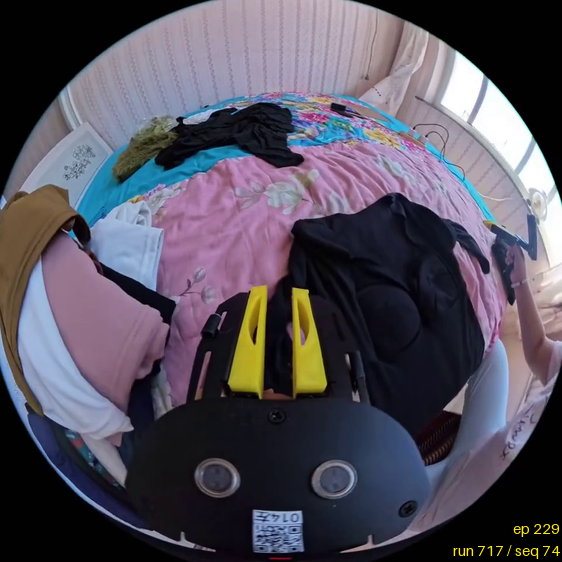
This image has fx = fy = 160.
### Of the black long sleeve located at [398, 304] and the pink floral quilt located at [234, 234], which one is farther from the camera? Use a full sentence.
Checking the pink floral quilt located at [234, 234] against the black long sleeve located at [398, 304], the farther from the camera turns out to be the pink floral quilt.

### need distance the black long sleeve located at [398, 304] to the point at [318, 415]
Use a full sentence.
The segment joining the black long sleeve located at [398, 304] and the point at [318, 415] has a length of 12.2 in.

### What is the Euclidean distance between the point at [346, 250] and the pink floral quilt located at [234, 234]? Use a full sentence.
The point at [346, 250] and the pink floral quilt located at [234, 234] sit about 9.0 in from each other.

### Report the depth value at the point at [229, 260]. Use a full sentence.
The distance from the camera to the point at [229, 260] is 12.1 in.

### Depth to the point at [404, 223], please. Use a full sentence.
The point at [404, 223] lies at roughly 14.1 in from the camera.

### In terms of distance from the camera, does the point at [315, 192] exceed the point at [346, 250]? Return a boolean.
true

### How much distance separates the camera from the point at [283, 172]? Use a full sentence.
The point at [283, 172] is at a depth of 15.4 in.

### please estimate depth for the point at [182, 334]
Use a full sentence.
Seen from the camera, the point at [182, 334] lies at a depth of 10.5 in.

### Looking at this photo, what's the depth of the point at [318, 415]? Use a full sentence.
The point at [318, 415] is at a depth of 1.8 in.

